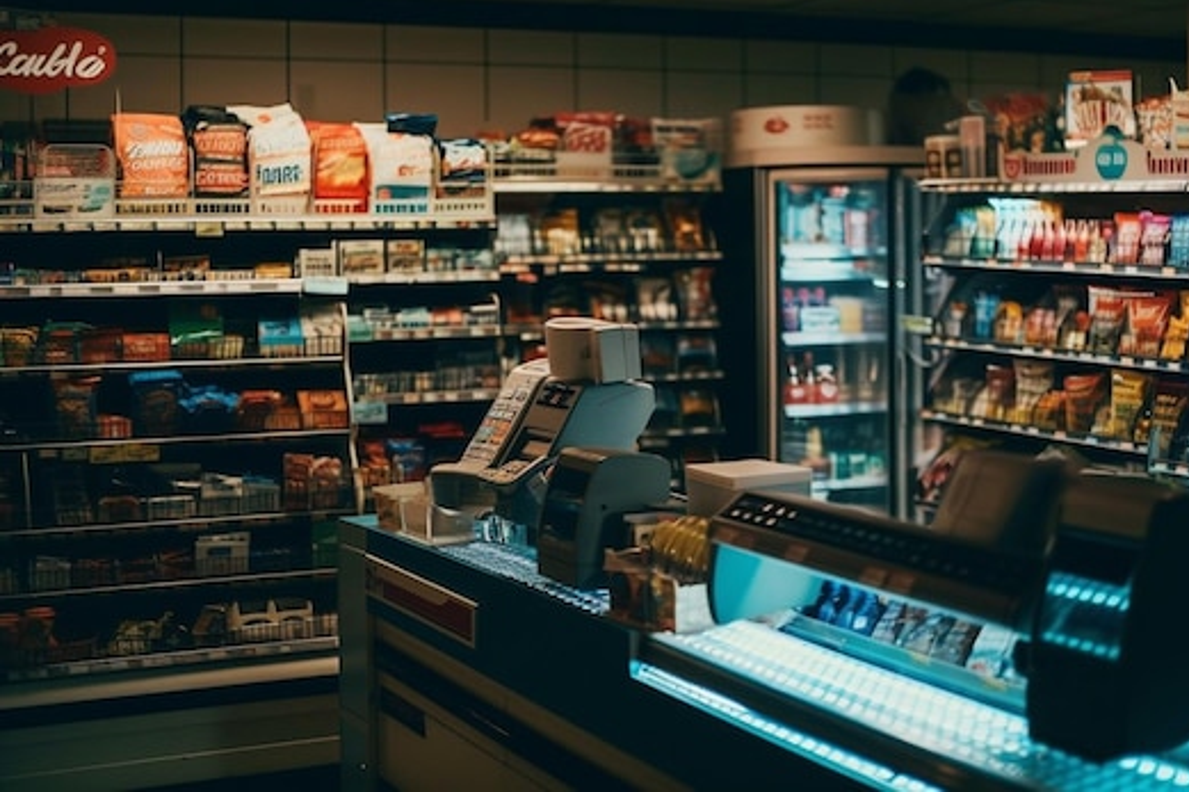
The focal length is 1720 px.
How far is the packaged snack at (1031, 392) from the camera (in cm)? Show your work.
Edge pixels: (1034, 359), (1030, 424)
Real size ≈ 28.9 cm
Apparent size = √((1034 − 1030)² + (424 − 359)²) = 65 px
Depth = focal length × real size ÷ apparent size = 1720 × 28.9 ÷ 65 = 764.7 cm
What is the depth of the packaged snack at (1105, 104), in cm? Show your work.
Edge pixels: (1078, 71), (1078, 147)
Real size ≈ 31.1 cm
Apparent size = 147 − 71 = 76 px
Depth = focal length × real size ÷ apparent size = 1720 × 31.1 ÷ 76 = 703.8 cm
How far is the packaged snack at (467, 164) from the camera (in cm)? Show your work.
Edge pixels: (464, 138), (464, 198)
Real size ≈ 25.1 cm
Apparent size = 198 − 138 = 60 px
Depth = focal length × real size ÷ apparent size = 1720 × 25.1 ÷ 60 = 719.5 cm
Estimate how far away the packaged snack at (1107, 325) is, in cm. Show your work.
Edge pixels: (1108, 287), (1106, 355)
Real size ≈ 28.0 cm
Apparent size = √((1108 − 1106)² + (355 − 287)²) = 68 px
Depth = focal length × real size ÷ apparent size = 1720 × 28.0 ÷ 68 = 708.2 cm
